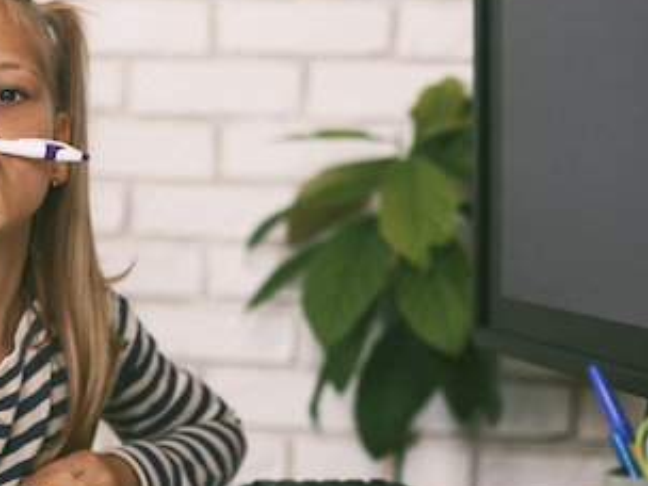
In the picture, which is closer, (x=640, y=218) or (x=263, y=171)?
(x=640, y=218)

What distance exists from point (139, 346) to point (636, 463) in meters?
0.71

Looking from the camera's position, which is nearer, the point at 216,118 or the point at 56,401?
the point at 56,401

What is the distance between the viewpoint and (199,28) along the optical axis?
2.06 m

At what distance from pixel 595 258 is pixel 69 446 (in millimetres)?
536

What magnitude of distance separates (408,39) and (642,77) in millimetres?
799

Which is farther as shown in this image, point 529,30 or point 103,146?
point 103,146

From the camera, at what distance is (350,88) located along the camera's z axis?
6.73ft

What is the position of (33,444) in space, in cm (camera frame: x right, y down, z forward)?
(-28, 19, 142)

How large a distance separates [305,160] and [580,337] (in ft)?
2.44

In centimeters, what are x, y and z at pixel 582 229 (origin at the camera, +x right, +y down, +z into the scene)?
(23, -1, 139)

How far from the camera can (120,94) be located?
2.07 m

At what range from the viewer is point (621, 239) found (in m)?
1.31

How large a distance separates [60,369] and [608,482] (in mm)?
671

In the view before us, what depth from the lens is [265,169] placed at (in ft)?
6.76

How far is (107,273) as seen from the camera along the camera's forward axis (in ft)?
6.76

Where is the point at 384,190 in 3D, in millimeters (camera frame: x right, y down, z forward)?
(73, -63, 1824)

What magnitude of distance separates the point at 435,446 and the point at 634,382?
0.81 meters

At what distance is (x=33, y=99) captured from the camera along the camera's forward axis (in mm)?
1398

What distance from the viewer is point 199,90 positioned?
2061mm

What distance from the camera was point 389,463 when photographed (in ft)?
6.71
